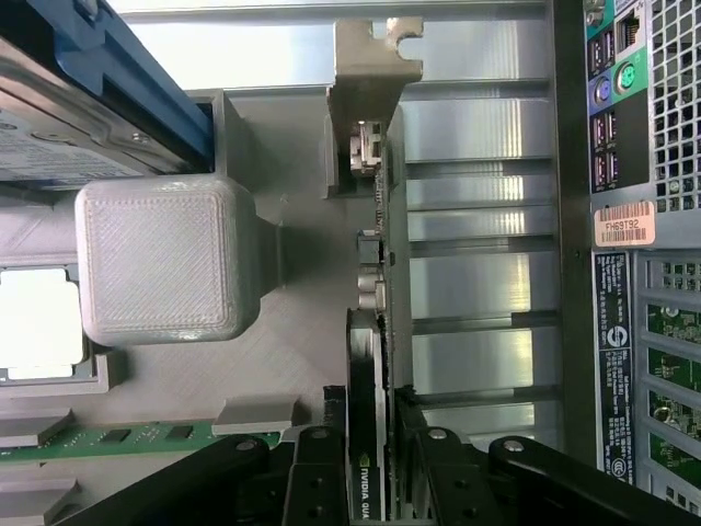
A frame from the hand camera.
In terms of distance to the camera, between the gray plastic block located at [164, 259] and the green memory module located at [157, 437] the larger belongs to the green memory module.
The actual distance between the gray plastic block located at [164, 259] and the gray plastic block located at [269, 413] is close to 14.6 cm.
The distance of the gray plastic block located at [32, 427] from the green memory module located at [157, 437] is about 5.5 cm.
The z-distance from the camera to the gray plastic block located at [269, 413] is 20.0 cm.
